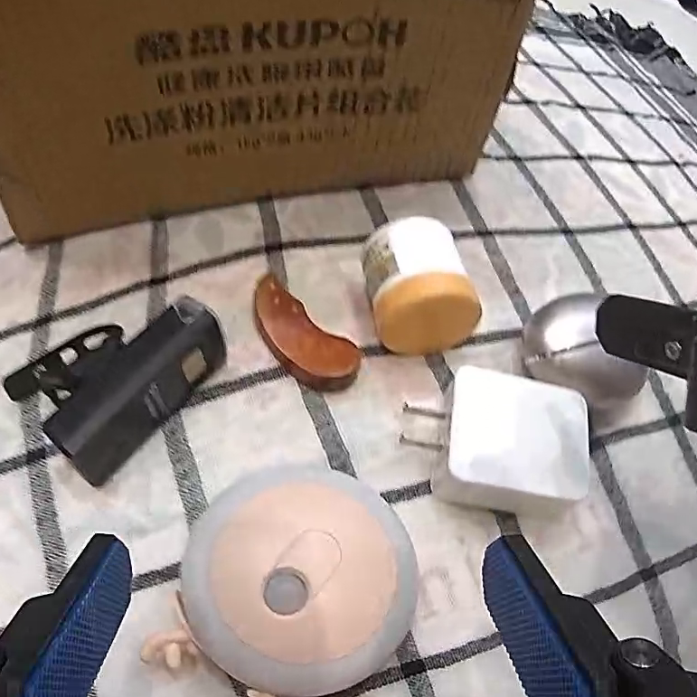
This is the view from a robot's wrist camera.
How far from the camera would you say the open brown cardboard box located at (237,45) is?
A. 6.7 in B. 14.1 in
A
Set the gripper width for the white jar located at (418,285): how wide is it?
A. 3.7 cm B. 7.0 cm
A
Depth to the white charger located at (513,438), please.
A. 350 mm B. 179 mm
B
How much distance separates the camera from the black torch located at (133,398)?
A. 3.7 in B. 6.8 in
B
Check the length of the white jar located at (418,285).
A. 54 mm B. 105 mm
A
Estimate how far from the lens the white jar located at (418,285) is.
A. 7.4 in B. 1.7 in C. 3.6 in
A
